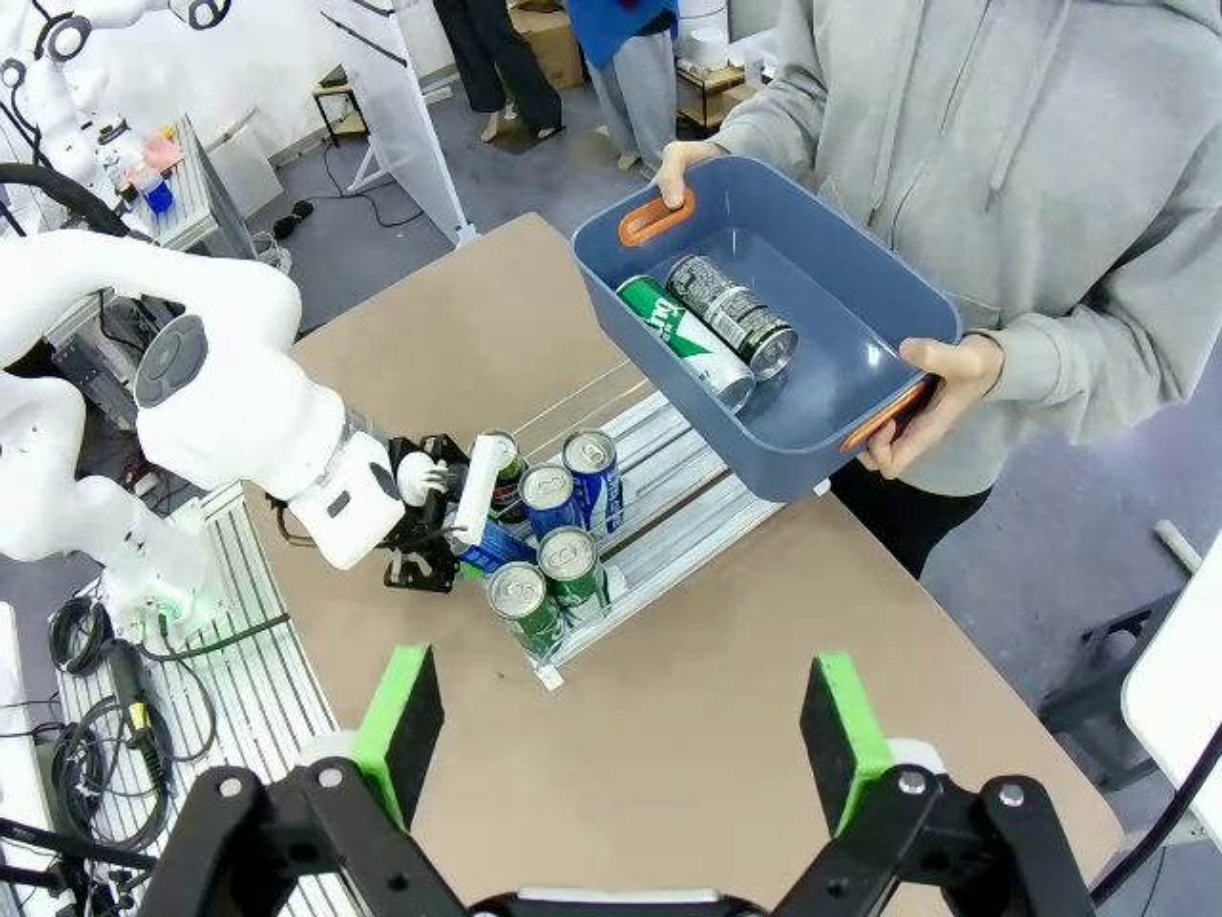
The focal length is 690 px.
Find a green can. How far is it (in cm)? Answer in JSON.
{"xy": [520, 597], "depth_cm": 57.8}
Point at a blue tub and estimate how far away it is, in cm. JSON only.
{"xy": [850, 297], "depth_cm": 52.8}
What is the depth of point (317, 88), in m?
2.623
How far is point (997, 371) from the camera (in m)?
0.423
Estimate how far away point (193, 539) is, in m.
0.939
